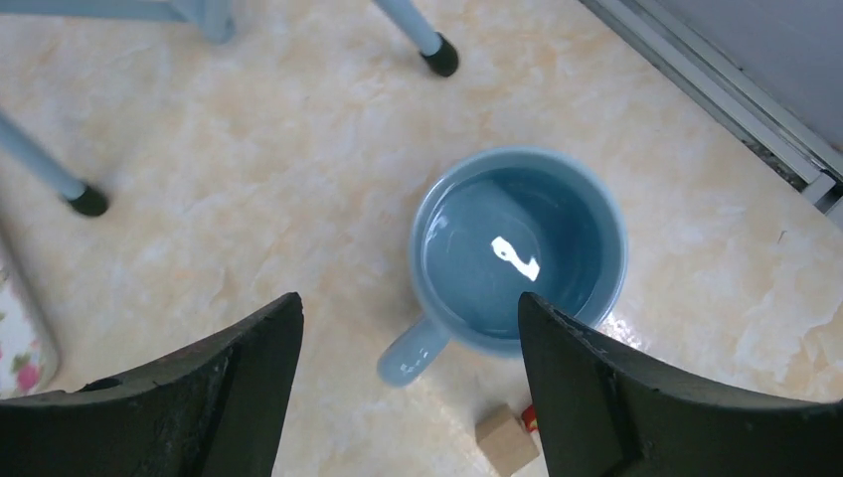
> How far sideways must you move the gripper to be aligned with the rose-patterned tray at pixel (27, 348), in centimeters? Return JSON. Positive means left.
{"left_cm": 25.8}
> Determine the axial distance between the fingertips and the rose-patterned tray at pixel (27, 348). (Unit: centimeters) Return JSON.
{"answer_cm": 4.8}
